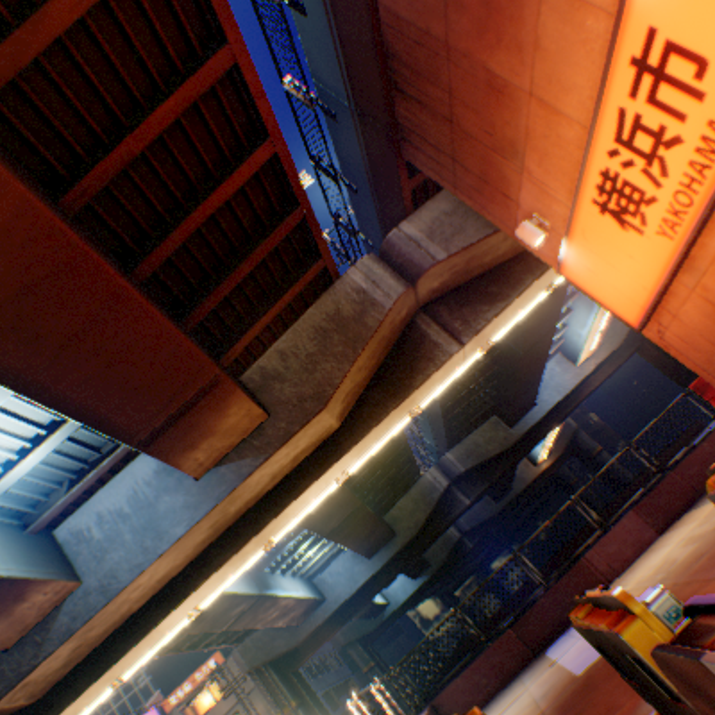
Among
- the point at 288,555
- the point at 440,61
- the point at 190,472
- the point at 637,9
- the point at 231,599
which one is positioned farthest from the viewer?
the point at 288,555

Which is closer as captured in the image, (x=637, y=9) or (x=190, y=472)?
(x=637, y=9)

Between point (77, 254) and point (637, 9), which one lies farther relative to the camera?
point (77, 254)

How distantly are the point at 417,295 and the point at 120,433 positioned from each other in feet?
25.0

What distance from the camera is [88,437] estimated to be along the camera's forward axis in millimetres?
11597

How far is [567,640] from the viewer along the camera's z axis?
12569 millimetres

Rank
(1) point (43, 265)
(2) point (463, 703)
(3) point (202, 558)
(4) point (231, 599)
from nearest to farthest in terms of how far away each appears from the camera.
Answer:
(1) point (43, 265) < (3) point (202, 558) < (2) point (463, 703) < (4) point (231, 599)

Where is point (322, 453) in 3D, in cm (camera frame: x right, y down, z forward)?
(-86, 234, 1354)

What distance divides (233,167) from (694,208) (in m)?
6.84

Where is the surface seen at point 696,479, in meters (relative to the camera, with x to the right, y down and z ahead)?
(9.06, 3.35, 15.43)

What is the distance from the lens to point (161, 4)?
301 inches

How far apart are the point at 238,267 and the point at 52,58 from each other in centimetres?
466

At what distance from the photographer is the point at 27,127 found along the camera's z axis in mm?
7241

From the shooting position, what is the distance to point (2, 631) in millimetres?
11111

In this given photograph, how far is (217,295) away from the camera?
11055mm

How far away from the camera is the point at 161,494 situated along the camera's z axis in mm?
12340

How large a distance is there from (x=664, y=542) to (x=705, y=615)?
12.2 meters

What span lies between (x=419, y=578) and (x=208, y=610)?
40.2 meters

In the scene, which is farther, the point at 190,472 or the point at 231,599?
the point at 231,599

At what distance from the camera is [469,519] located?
56771 millimetres

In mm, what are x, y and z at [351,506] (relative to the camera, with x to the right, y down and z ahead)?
(-284, 6018, 22366)

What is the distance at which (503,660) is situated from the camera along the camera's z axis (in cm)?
1446

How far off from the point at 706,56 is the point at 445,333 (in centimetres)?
908
